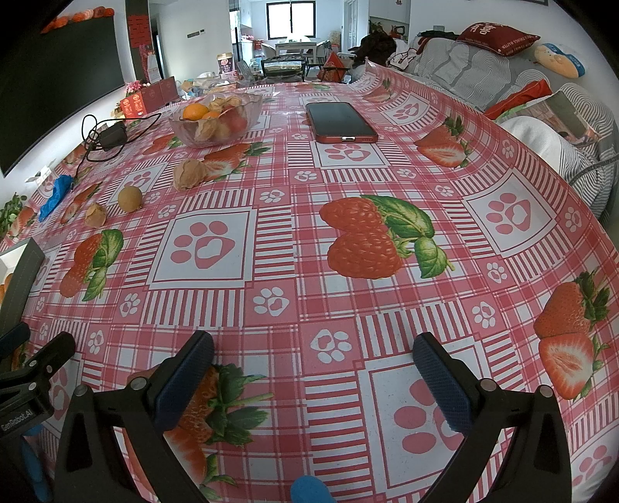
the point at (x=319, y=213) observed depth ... 17.0 cm.
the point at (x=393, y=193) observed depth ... 18.6 cm.
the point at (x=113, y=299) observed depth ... 12.4 cm.
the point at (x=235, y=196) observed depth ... 18.4 cm.
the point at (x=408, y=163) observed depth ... 21.9 cm.
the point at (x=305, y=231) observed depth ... 15.9 cm.
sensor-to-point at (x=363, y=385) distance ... 10.0 cm.
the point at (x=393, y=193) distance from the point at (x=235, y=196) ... 13.1 cm.
